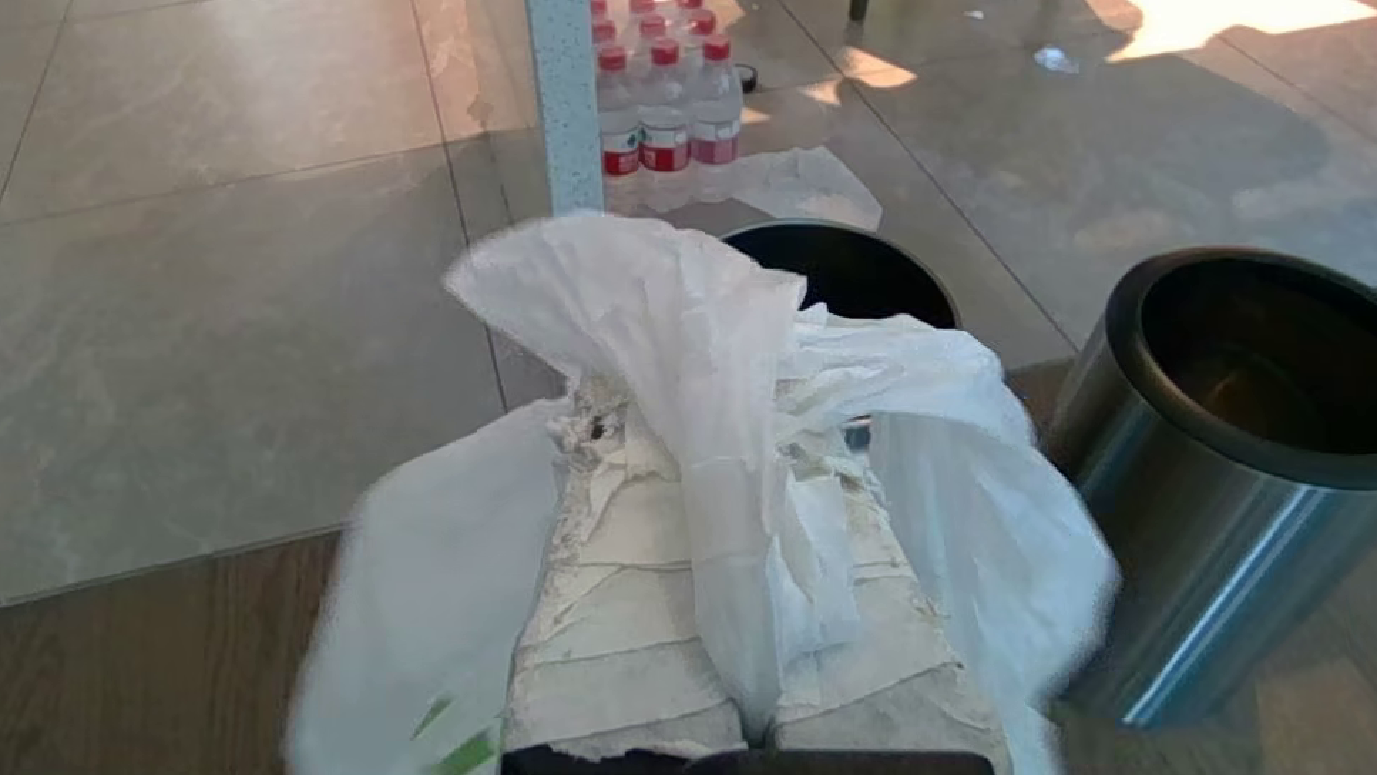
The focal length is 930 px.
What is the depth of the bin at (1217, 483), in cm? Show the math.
Real span ~ 25.4 cm
Edge pixels: (1083, 351), (1328, 593)
Apparent span = sqrt((1328 - 1083)**2 + (593 - 351)**2) = 344 px
Distance from the camera = focal length * real span / apparent span = 930 * 25.4 / 344 = 68.7 cm
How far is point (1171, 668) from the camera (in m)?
0.747
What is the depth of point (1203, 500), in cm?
64.3
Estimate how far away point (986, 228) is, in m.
1.201
